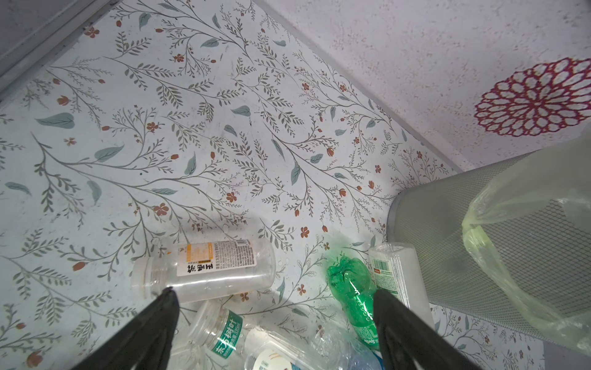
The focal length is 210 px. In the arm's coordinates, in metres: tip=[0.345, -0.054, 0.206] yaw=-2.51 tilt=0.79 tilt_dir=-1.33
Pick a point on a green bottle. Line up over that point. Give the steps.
Green bottle: pixel (351, 285)
Spot straight below the gripper: (227, 267)
Offset right in the image ≈ 0.171 m
Offset up in the image ≈ -0.031 m
Image right, in the arm's axes = (cos(yaw), sin(yaw)) = (cos(-2.51), sin(-2.51)) = (-0.807, -0.590)
Image up, in the arm's axes = (-sin(yaw), cos(yaw)) = (0.590, -0.807)
Move = offset right * image right + offset up * image up = 0.171 * (-0.807, -0.590) + (-0.031) * (0.590, -0.807) = (-0.156, -0.076) m
Target = tip + move = (0.345, -0.054) + (-0.156, -0.076) = (0.189, -0.130) m
Distance to move = sqrt((-0.156)^2 + (-0.076)^2) = 0.174 m
Lined up already (within 0.02 m)? 0.174 >= 0.02, so no
